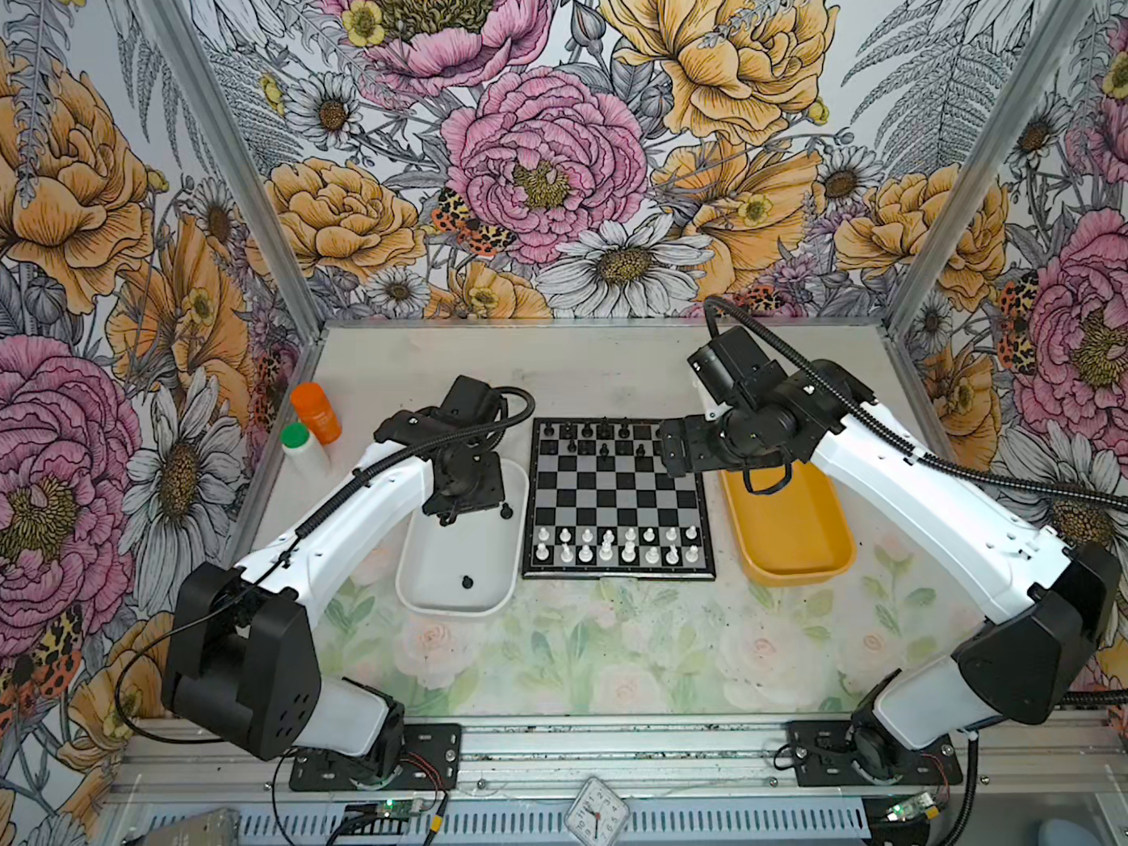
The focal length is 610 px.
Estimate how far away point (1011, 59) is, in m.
0.904
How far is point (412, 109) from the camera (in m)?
0.958
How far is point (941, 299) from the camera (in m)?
1.157
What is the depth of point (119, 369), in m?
0.755
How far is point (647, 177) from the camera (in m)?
1.048
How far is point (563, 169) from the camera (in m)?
1.031
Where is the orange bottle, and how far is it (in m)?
(314, 408), 1.002 m
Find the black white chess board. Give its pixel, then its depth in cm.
(604, 498), 97.0 cm
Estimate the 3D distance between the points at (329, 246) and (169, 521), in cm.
54.5
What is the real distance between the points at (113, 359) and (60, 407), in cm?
9.3
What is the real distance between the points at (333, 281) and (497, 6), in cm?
61.7
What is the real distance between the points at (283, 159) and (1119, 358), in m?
1.241
